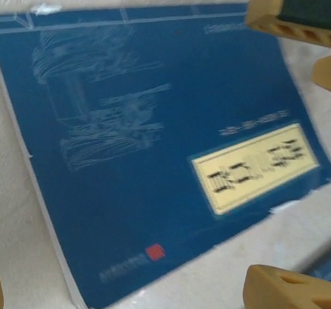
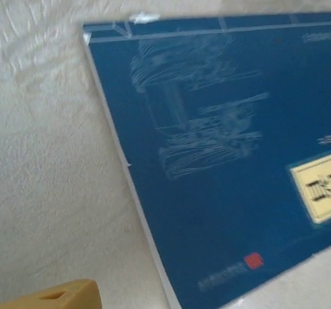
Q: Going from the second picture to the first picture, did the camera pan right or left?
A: right
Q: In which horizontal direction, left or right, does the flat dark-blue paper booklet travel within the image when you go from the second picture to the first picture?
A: left
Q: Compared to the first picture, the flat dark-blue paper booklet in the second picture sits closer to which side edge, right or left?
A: right
